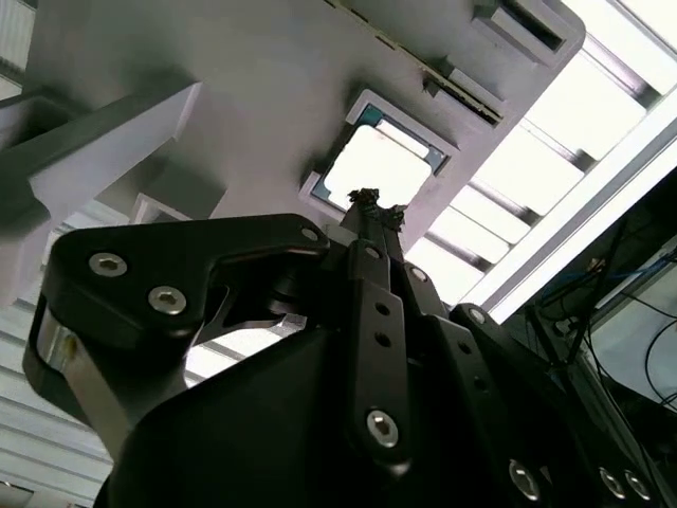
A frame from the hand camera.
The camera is 21.5 cm above the table.
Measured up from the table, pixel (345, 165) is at 1.8 cm.
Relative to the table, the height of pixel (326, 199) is 1.5 cm.
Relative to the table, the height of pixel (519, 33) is 2.8 cm.
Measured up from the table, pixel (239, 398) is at 17.3 cm.
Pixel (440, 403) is 16.2 cm above the table.
